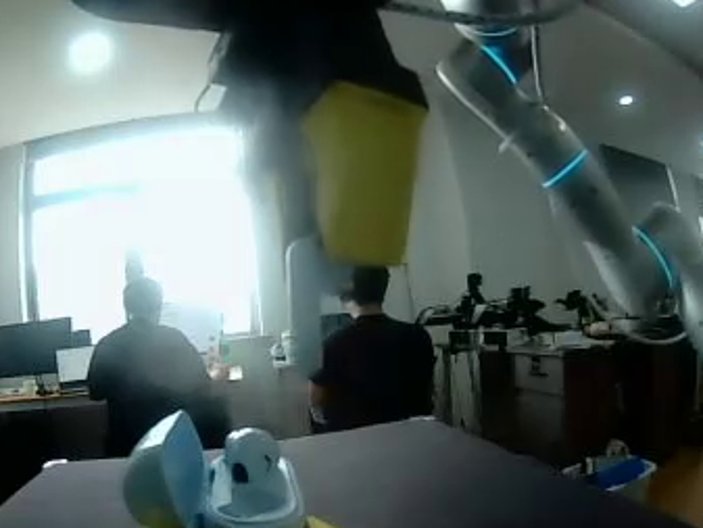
(1) what depth is the spot at (428,491) at
(Unit: meters) Use a full sentence.
Solution: The spot at (428,491) has a depth from the camera of 0.42m.
(2) The spot at (140,113) is how far from the camera, in meters? Use a full sentence.
Solution: The z-distance from the camera to the spot at (140,113) is 2.66m.
(3) What's the depth to the spot at (409,61), in meters? Use a full sentence.
Solution: Looking through the camera, the spot at (409,61) is about 2.73m away.
(4) How far does the spot at (65,195) lie from the point of view of this shot, in meters? Use a full sentence.
Solution: From where the picture was taken, the spot at (65,195) is about 2.53m away.
(5) For my depth test, please say which of the spot at (507,190) and the spot at (165,55) is the farther object. Use a full sentence.
Solution: Between the spot at (507,190) and the spot at (165,55), the greater distance from the camera belongs to the spot at (507,190).
(6) what depth is the spot at (188,134) at
(Unit: meters) Use a full sentence.
Solution: Along the camera's viewing axis, the spot at (188,134) is 2.81m out.
